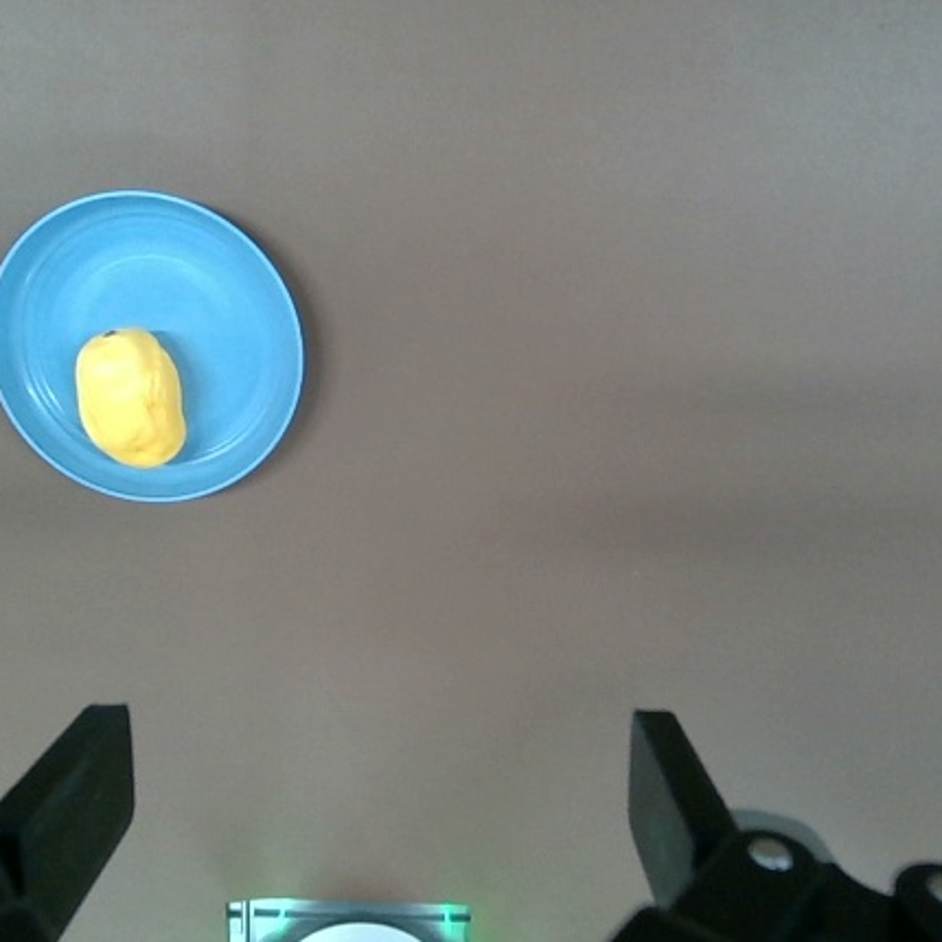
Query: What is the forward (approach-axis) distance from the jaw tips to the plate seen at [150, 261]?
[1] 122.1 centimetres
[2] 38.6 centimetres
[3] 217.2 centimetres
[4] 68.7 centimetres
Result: 2
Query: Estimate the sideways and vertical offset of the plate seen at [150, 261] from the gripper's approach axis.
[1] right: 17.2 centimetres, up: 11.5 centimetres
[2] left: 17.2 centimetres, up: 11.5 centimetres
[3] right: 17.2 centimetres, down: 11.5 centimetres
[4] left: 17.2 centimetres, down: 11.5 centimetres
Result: 2
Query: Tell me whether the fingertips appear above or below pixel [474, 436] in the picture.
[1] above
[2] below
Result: 2
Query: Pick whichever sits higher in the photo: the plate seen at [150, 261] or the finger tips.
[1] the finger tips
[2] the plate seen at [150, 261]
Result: 2
